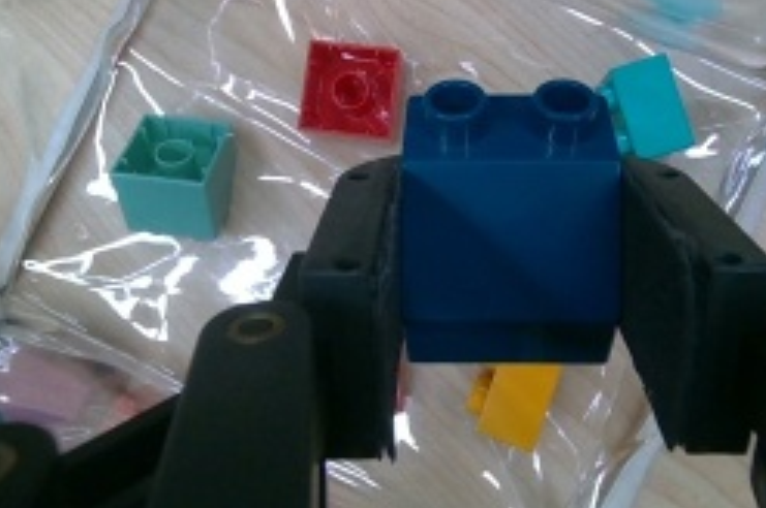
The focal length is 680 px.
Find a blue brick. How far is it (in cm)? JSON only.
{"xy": [510, 215], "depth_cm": 9.8}
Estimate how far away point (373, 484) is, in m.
0.244
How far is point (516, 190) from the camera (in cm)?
9.8
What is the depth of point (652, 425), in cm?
23.8
